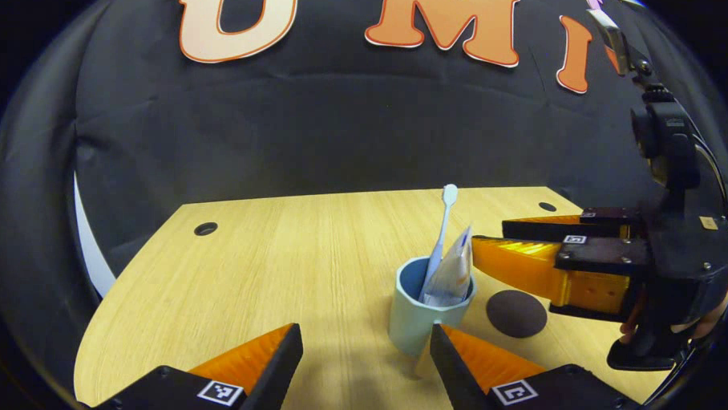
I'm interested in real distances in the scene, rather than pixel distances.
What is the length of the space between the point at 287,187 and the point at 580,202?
106.8 centimetres

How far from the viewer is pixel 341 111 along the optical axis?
0.531 meters

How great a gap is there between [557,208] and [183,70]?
107.9cm

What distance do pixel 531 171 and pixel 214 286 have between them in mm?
906

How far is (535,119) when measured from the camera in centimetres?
59.2

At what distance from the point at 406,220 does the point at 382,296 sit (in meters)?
0.244

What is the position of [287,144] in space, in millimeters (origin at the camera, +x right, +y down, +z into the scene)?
(-175, -158, 557)

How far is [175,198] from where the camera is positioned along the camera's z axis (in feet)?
1.840

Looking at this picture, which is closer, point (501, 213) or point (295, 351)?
point (295, 351)

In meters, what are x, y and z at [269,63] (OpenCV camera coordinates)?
(-0.195, -0.337, 0.434)

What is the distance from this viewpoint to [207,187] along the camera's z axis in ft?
1.876

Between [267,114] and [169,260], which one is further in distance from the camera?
[267,114]

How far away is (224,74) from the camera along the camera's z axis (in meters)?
0.423

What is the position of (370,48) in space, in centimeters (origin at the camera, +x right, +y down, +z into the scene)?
(1.2, -37.7, 44.9)

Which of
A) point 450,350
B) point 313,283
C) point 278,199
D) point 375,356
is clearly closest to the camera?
point 450,350

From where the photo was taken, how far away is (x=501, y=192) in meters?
0.703

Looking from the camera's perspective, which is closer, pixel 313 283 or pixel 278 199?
pixel 313 283

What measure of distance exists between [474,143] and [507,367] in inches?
25.49

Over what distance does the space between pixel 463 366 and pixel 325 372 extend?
205 millimetres

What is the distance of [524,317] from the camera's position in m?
0.283

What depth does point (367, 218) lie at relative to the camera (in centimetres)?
55.9

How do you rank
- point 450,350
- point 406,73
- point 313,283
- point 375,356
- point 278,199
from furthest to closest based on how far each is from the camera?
point 278,199, point 406,73, point 313,283, point 375,356, point 450,350

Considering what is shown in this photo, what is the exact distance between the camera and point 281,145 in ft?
1.823
